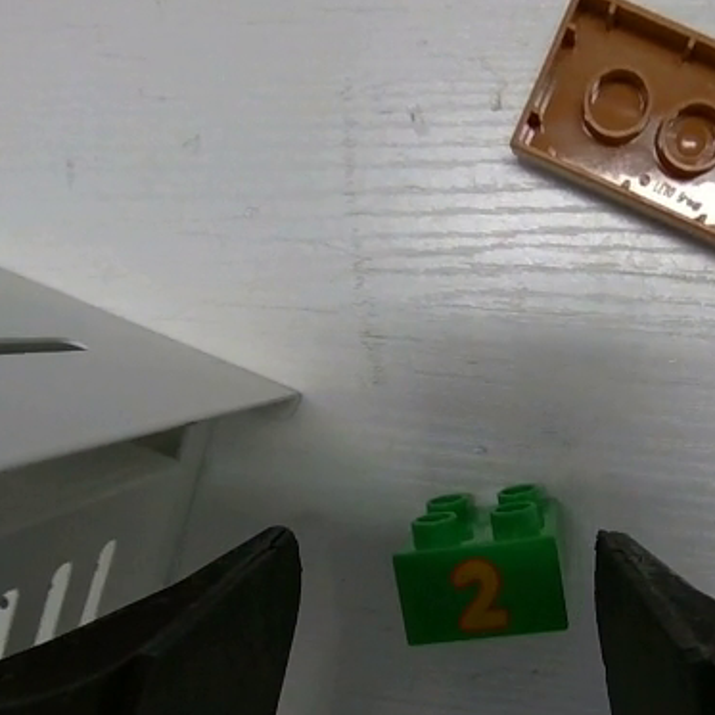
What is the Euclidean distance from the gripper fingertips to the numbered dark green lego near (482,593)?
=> About 0.5 in from the numbered dark green lego near (482,593).
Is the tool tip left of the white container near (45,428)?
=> no
